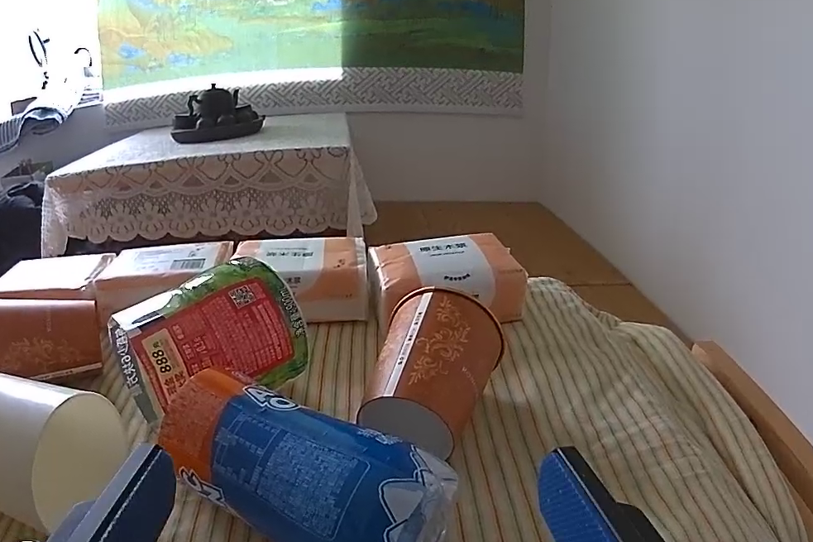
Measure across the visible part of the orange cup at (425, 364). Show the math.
True size ≈ 5.9 cm
Edges: (382, 347), (483, 388)
Size in pixels = sqrt((483 - 382)^2 + (388 - 347)^2) = 109 px
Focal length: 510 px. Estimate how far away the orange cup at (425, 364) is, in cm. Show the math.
Depth = focal length * true size / size in pixels = 510 * 5.9 / 109 = 27.6 cm
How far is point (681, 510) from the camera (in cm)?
21.1
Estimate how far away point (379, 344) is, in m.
0.381
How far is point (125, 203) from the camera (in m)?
1.043
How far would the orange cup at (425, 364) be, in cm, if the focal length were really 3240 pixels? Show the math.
Depth = focal length * true size / size in pixels = 3240 * 5.9 / 109 = 175.4 cm
